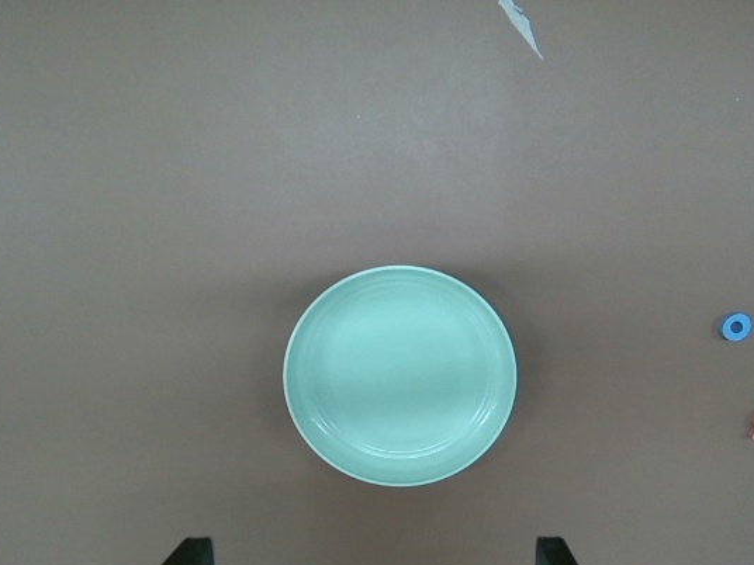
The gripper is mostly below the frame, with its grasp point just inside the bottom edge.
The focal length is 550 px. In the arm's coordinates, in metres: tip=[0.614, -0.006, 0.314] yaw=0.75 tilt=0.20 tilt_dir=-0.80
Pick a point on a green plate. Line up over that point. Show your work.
Green plate: pixel (401, 359)
Spot straight below the gripper: (396, 310)
Error right in the picture ~ 0.003 m
Error up in the picture ~ -0.044 m
Picture right, in the arm's axes = (cos(yaw), sin(yaw)) = (cos(0.75), sin(0.75)) = (0.732, 0.682)
Picture up, in the arm's axes = (-sin(yaw), cos(yaw)) = (-0.682, 0.732)
Move = error right * picture right + error up * picture up = 0.003 * (0.732, 0.682) + (-0.044) * (-0.682, 0.732) = (0.032, -0.030) m
Target = tip + move = (0.614, -0.006) + (0.032, -0.030) = (0.646, -0.036) m
Distance to move = sqrt(0.032**2 + (-0.030)**2) = 0.044 m
Lined up before moving (within 0.02 m)? 0.044 >= 0.02, so no
